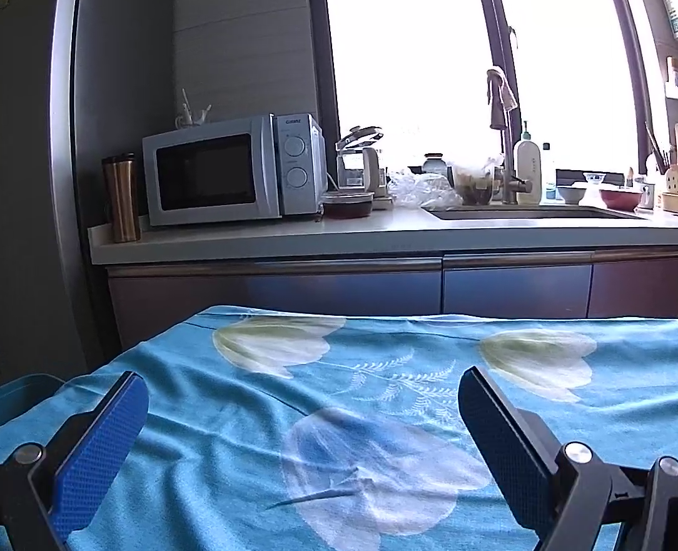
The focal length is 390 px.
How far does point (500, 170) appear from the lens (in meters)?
1.114

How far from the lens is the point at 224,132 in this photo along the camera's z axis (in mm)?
844

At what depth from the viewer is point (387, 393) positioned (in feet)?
1.097

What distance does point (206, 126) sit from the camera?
0.846m

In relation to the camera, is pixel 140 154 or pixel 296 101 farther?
pixel 296 101

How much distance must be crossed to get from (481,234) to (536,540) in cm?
60.2

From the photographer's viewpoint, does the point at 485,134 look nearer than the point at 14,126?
No

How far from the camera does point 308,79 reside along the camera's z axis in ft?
3.842

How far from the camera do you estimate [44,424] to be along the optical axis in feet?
0.836

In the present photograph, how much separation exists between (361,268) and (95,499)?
66.3 centimetres

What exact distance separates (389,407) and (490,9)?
1.516m

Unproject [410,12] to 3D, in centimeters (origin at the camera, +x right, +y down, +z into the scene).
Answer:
(29.4, -97.7, 118.2)

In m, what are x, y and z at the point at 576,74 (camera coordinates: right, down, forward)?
(1.007, -0.811, 1.202)

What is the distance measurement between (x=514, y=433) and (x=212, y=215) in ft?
3.009

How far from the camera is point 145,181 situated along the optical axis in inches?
35.93

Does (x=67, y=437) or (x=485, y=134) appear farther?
(x=485, y=134)

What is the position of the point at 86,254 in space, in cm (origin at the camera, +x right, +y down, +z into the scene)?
(-57.5, -4.7, 74.1)

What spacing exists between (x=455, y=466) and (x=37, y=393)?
0.565 metres

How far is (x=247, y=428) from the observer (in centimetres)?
28.7

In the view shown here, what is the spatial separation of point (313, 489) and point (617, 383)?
11.66 inches

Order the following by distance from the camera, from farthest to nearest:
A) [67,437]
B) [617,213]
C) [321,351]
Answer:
1. [617,213]
2. [321,351]
3. [67,437]

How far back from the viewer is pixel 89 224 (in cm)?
75.5

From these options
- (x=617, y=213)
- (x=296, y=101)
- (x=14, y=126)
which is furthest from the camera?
(x=296, y=101)
